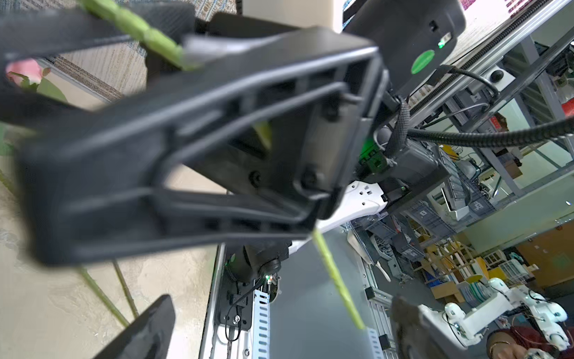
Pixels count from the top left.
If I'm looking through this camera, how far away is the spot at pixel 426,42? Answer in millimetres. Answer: Roughly 148 millimetres.
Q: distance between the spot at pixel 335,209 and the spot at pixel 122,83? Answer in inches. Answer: Around 24.7 inches, point to point.
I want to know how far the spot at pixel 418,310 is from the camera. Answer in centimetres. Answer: Its depth is about 8.3 centimetres.
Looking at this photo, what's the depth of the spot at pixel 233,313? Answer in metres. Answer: The depth is 0.411 metres.
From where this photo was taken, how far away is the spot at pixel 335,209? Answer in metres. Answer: About 0.091 metres from the camera.
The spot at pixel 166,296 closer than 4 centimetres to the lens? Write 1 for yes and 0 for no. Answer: 0
